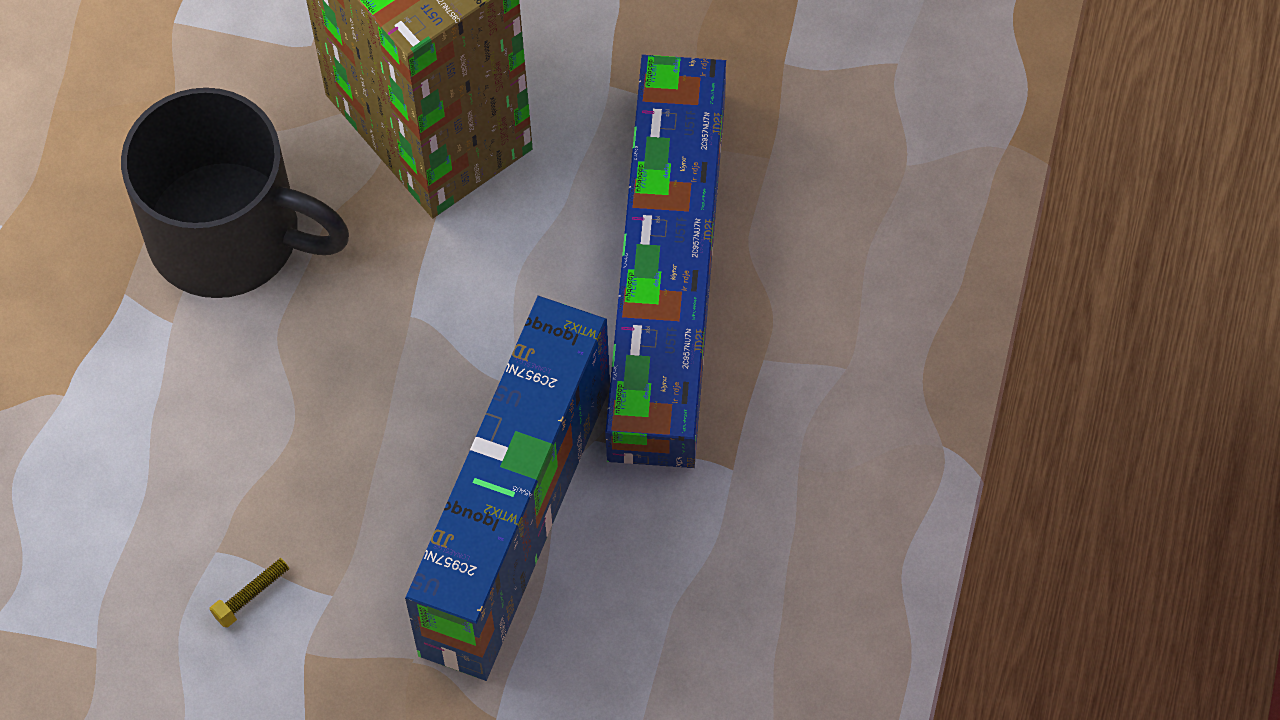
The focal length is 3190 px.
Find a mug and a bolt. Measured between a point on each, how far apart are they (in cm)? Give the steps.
Mug: at (213, 179), depth: about 168.9 cm
Bolt: at (247, 593), depth: about 158.5 cm
Difference in the image plane: about 21.4 cm
Depth difference = 168.9 - 158.5 = 10.4 cm
Distance = sqrt(difference in the image plane^2 + depth difference^2) = sqrt(21.4^2 + 10.4^2) = 23.8 cm
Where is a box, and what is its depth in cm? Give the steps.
Pixel: (666, 263)
Edge pixels: (648, 464), (682, 57)
Size in the image = sqrt((682 - 648)^2 + (464 - 57)^2) = 408 px
Real size: about 22.1 cm
Depth = focal length * real size / size in the image = 3190 * 22.1 / 408 = 172.8 cm
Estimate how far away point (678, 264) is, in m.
1.625
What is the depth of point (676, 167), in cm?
164.9
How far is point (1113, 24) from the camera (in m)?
2.434
